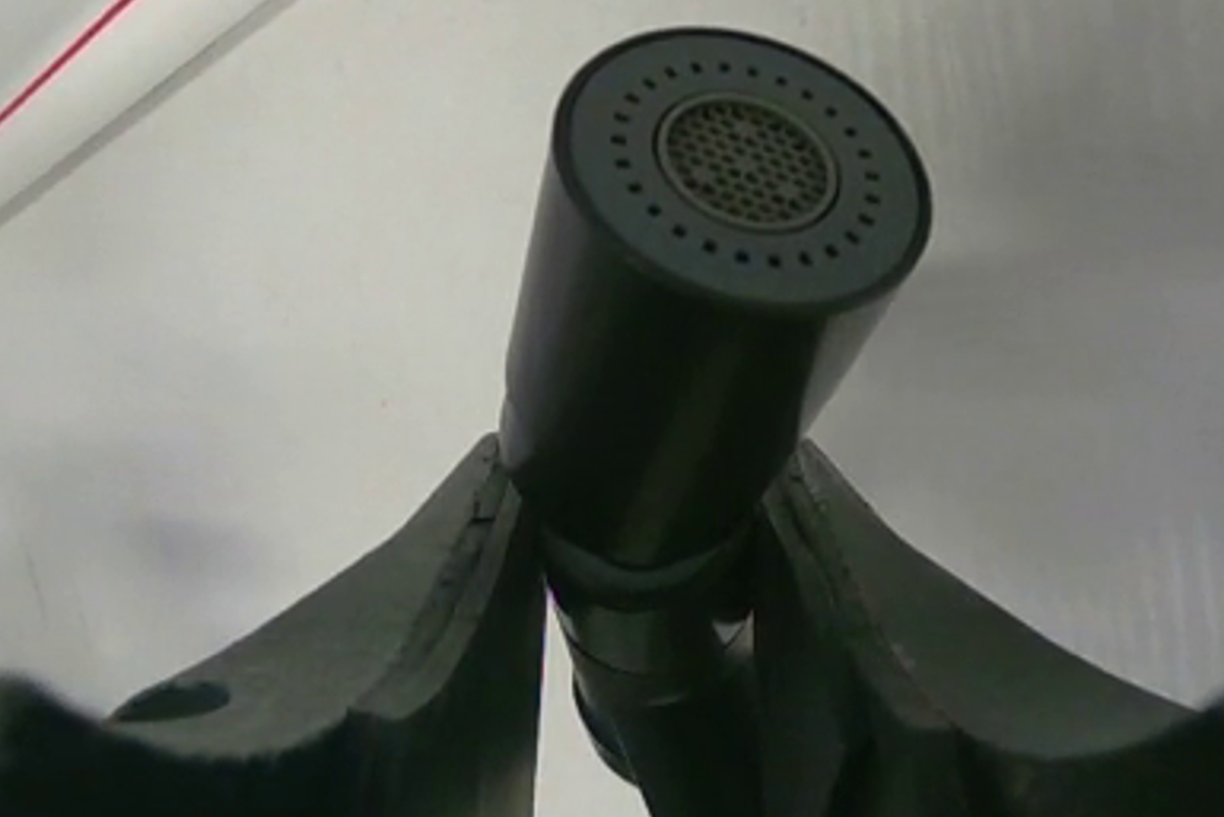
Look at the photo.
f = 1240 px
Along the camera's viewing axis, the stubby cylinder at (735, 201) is 0.09 m out.
